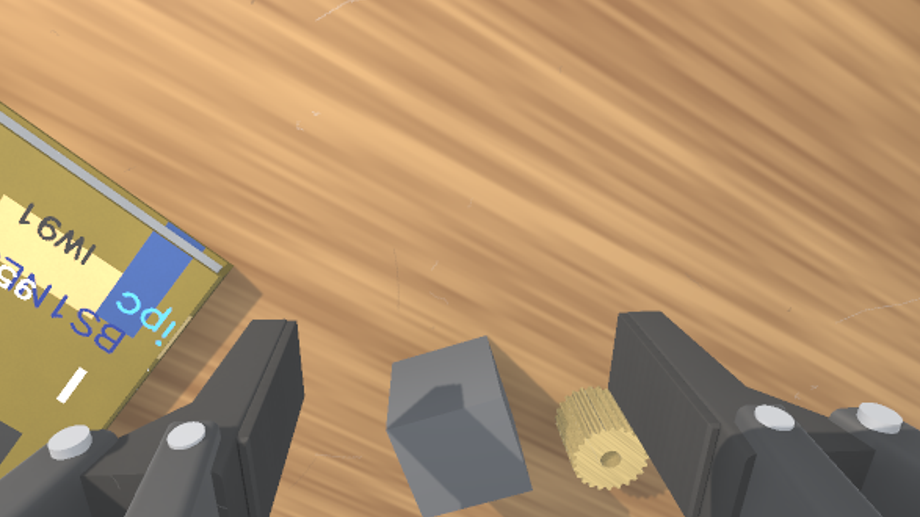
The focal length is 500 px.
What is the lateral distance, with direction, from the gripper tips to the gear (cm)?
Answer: Around 4.7 cm right.
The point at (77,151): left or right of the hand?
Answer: Left for the point at (77,151).
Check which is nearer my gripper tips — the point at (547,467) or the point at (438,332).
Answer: The point at (438,332), it's closer.
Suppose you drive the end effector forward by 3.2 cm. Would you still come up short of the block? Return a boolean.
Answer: False
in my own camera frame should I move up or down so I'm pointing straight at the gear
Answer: That's a move down.
